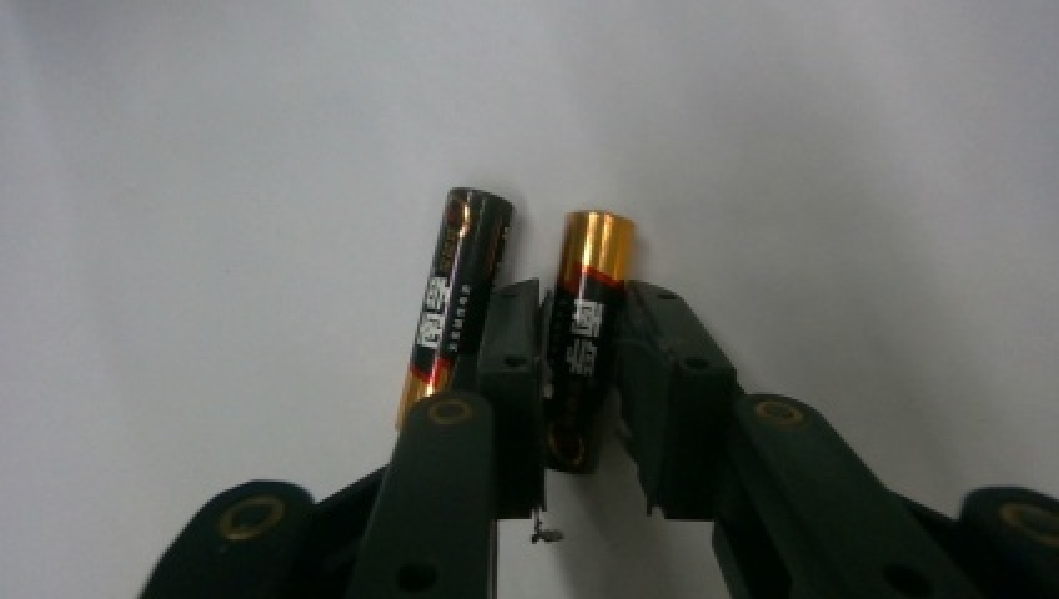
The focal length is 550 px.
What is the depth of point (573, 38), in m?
0.121
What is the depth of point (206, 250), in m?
0.124
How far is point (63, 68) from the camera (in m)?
0.132
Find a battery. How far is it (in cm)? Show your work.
Position in the image: (598, 243)
Edge pixels: (561, 468), (602, 214)
Size in the image = sqrt((602 - 561)^2 + (468 - 214)^2) = 257 px
Physical size ≈ 4.4 cm
Distance from the camera = focal length * physical size / size in the image = 550 * 4.4 / 257 = 9.4 cm
